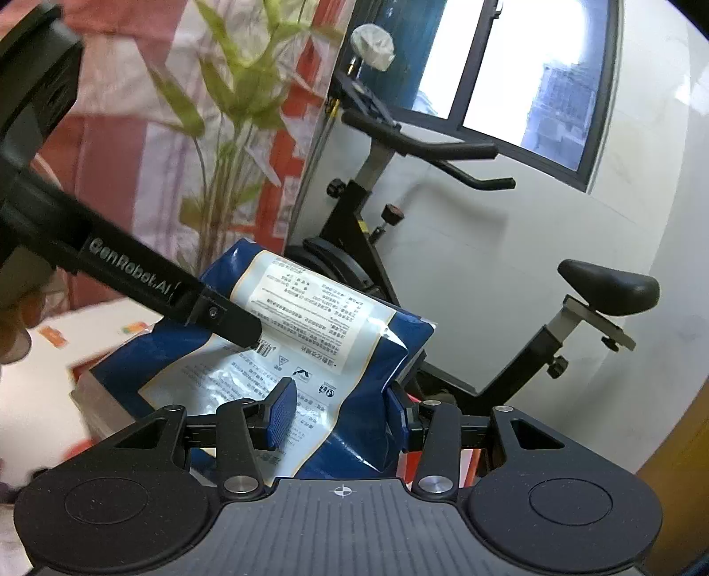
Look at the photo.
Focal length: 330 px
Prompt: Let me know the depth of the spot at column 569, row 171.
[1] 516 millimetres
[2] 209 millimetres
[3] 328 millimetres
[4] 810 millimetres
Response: 4

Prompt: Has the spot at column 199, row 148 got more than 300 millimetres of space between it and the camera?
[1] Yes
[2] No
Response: 1

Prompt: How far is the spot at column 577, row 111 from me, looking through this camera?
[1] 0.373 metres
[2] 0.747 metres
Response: 2

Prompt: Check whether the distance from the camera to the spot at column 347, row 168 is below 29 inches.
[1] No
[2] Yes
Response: 1

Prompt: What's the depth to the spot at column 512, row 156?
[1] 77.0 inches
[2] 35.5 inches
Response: 2

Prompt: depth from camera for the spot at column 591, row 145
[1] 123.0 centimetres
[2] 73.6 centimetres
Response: 2

